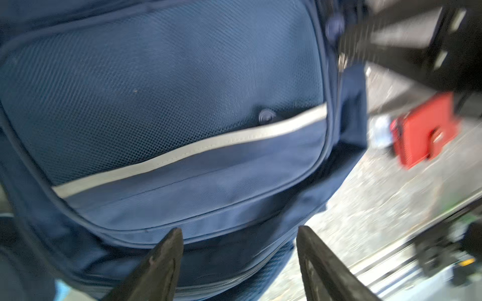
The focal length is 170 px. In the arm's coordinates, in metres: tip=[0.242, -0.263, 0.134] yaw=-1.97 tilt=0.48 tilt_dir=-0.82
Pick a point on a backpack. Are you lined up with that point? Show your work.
Backpack: at (183, 114)
Spot straight below the gripper: (226, 202)
Gap right in the picture ≈ -0.035 m
Gap up in the picture ≈ 0.072 m
Picture right, in the arm's axes = (cos(yaw), sin(yaw)) = (cos(-1.97), sin(-1.97)) = (-0.389, -0.921)
Picture up, in the arm's axes = (-sin(yaw), cos(yaw)) = (0.921, -0.389)
Move = gap right * picture right + gap up * picture up = -0.035 * (-0.389, -0.921) + 0.072 * (0.921, -0.389) = (0.080, 0.004) m
Target = tip + move = (0.242, -0.263) + (0.080, 0.004) = (0.322, -0.259) m
Length of the move = sqrt(0.080^2 + 0.004^2) = 0.080 m
Lined up (within 0.02 m)? 0.080 >= 0.02, so no
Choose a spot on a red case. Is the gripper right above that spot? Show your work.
Red case: at (424, 130)
Spot straight below the gripper: (226, 202)
Gap right in the picture ≈ 0.273 m
Gap up in the picture ≈ 0.064 m
Picture right, in the arm's axes = (cos(yaw), sin(yaw)) = (cos(-1.97), sin(-1.97)) = (-0.389, -0.921)
Picture up, in the arm's axes = (-sin(yaw), cos(yaw)) = (0.921, -0.389)
Move = gap right * picture right + gap up * picture up = 0.273 * (-0.389, -0.921) + 0.064 * (0.921, -0.389) = (-0.047, -0.276) m
Target = tip + move = (0.242, -0.263) + (-0.047, -0.276) = (0.195, -0.539) m
Length of the move = sqrt((-0.047)^2 + (-0.276)^2) = 0.280 m
Lined up (within 0.02 m)? 0.280 >= 0.02, so no
